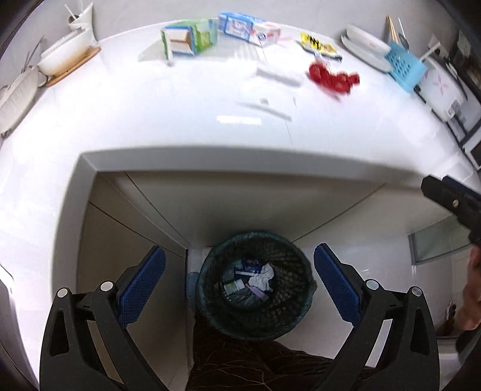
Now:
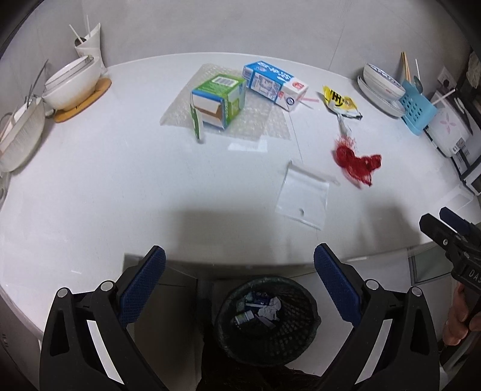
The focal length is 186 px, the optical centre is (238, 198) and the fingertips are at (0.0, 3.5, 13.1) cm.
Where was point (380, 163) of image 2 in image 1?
[359, 81]
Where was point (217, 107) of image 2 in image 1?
[185, 34]
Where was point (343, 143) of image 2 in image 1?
[316, 63]
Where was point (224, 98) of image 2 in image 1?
[192, 26]
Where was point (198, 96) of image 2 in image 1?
[169, 28]
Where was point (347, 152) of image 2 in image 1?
[320, 70]
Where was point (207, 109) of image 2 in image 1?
[177, 38]
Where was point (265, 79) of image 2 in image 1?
[237, 21]
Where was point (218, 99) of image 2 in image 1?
[186, 27]
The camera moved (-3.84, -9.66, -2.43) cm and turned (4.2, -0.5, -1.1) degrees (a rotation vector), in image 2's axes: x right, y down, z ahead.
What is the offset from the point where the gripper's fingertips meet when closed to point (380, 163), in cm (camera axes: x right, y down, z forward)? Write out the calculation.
Same point in image 1: (359, 81)
Lens distortion: too large to triangulate
Estimated depth ≈ 21.7 cm
Right of the camera ≈ 21.4 cm
Down from the camera ≈ -5.2 cm
Offset = (right, down, depth) - fingertips = (21.4, -5.2, 21.7) - (0.0, 3.5, 13.1) = (21.4, -8.7, 8.6) cm
Would the fingertips close on that exact spot? no
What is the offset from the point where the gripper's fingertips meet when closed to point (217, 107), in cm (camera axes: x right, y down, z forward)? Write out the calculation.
Same point in image 1: (185, 34)
Lens distortion: too large to triangulate
Estimated depth ≈ 21.1 cm
Right of the camera ≈ -2.7 cm
Down from the camera ≈ -11.2 cm
Offset = (right, down, depth) - fingertips = (-2.7, -11.2, 21.1) - (0.0, 3.5, 13.1) = (-2.7, -14.7, 8.0) cm
Would the fingertips close on that exact spot? no
